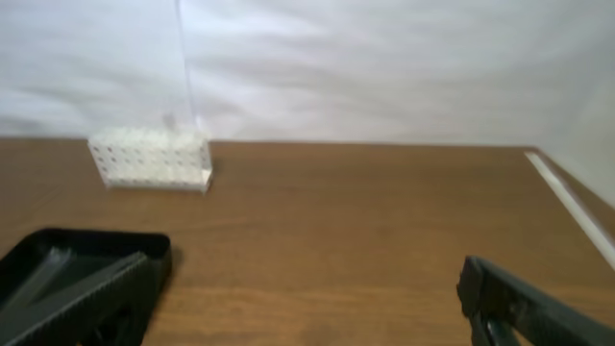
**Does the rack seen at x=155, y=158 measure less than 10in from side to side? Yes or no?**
yes

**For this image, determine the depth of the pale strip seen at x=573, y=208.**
21in, roughly.

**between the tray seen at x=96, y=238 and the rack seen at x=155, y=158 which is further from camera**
Looks like the rack.

